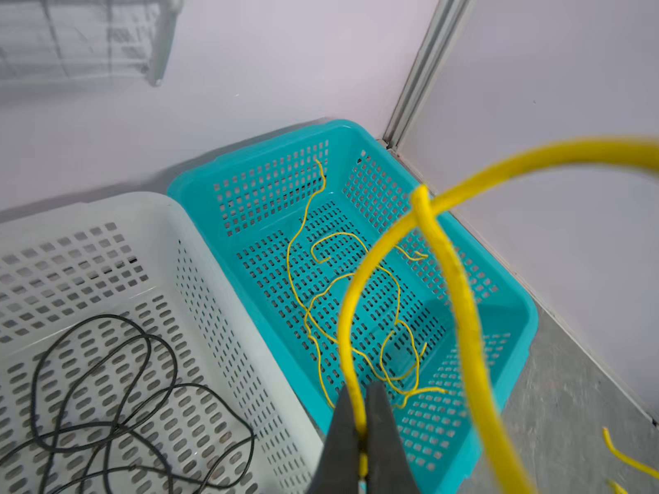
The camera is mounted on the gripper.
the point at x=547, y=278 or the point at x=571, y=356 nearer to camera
point at x=571, y=356
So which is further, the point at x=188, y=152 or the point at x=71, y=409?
point at x=188, y=152
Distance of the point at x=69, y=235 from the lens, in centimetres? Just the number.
25.0
